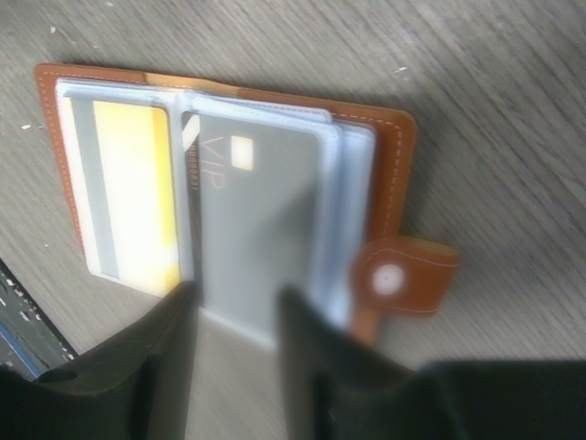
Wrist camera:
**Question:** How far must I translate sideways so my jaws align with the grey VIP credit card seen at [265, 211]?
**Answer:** 0.4 inches to the right, roughly.

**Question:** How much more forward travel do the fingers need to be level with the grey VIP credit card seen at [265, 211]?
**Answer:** 0.9 inches ahead.

